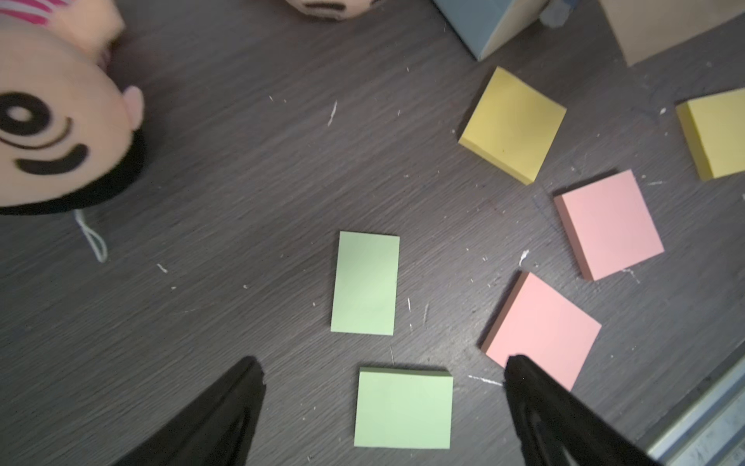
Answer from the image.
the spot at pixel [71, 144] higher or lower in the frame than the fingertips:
higher
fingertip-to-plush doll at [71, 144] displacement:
left: 18.6 cm / up: 5.7 cm / forward: 9.9 cm
